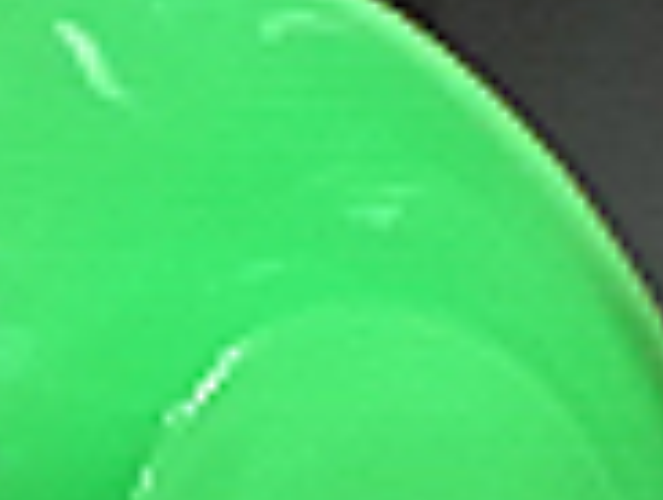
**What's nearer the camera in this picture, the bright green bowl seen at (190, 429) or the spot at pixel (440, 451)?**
Comparing the bright green bowl seen at (190, 429) and the spot at pixel (440, 451), the smaller distance from the camera belongs to the spot at pixel (440, 451).

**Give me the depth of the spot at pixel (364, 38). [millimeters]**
The spot at pixel (364, 38) is at a depth of 141 mm.

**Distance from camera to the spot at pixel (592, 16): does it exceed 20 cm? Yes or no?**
Yes.

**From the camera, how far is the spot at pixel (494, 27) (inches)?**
Relative to the camera, the spot at pixel (494, 27) sits at a depth of 17.9 in.

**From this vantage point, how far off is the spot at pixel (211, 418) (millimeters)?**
In camera coordinates, the spot at pixel (211, 418) has a depth of 197 mm.

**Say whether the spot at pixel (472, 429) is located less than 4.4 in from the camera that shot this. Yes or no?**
No.

